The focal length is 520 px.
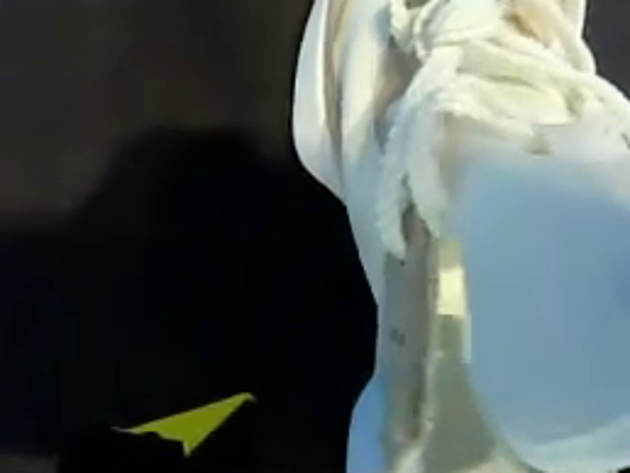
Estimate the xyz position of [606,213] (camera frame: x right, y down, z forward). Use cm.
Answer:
(4.5, -0.3, 7.1)

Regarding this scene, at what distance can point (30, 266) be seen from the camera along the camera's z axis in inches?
7.70

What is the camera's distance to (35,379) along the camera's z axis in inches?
7.76

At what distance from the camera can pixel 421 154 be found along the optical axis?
0.317 feet

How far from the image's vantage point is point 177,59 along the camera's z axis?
0.197 m

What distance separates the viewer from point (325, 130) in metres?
0.182

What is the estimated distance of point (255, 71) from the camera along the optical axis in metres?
0.200

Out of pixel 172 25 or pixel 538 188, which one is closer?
pixel 538 188

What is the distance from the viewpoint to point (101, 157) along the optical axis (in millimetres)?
196

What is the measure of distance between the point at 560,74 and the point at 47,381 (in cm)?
22.2

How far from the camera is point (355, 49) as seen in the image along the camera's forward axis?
14.3 centimetres

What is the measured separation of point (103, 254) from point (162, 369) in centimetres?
5.1

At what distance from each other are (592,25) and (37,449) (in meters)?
0.333

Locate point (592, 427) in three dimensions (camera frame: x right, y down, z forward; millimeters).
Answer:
(34, 25, 56)

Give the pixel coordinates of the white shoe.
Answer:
[462,293]

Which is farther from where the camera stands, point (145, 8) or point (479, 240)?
point (145, 8)

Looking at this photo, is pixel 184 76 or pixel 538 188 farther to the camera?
pixel 184 76

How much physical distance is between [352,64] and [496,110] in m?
0.057
